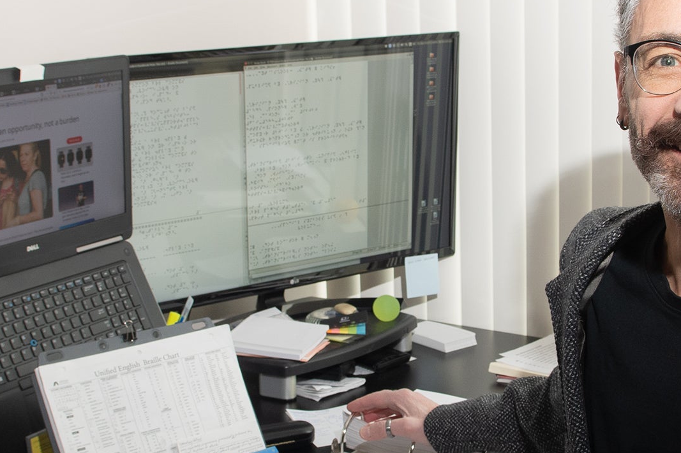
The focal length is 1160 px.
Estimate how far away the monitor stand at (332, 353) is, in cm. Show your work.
Edge pixels: (250, 387), (418, 318)
Real size ≈ 31.7 cm
Size in pixels = √((418 − 250)² + (387 − 318)²) = 182 px
Distance from the camera = focal length × real size ÷ size in pixels = 1160 × 31.7 ÷ 182 = 202.0 cm
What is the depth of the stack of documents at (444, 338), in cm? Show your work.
Edge pixels: (414, 330), (475, 345)
Real size ≈ 12.1 cm
Size in pixels = √((475 − 414)² + (345 − 330)²) = 63 px
Distance from the camera = focal length × real size ÷ size in pixels = 1160 × 12.1 ÷ 63 = 222.8 cm
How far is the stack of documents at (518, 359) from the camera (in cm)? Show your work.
Edge pixels: (489, 371), (555, 345)
Real size ≈ 12.5 cm
Size in pixels = √((555 − 489)² + (371 − 345)²) = 71 px
Distance from the camera = focal length × real size ÷ size in pixels = 1160 × 12.5 ÷ 71 = 204.2 cm
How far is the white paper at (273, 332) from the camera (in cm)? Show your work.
Edge pixels: (231, 331), (327, 341)
Real size ≈ 16.3 cm
Size in pixels = √((327 − 231)² + (341 − 331)²) = 97 px
Distance from the camera = focal length × real size ÷ size in pixels = 1160 × 16.3 ÷ 97 = 194.9 cm
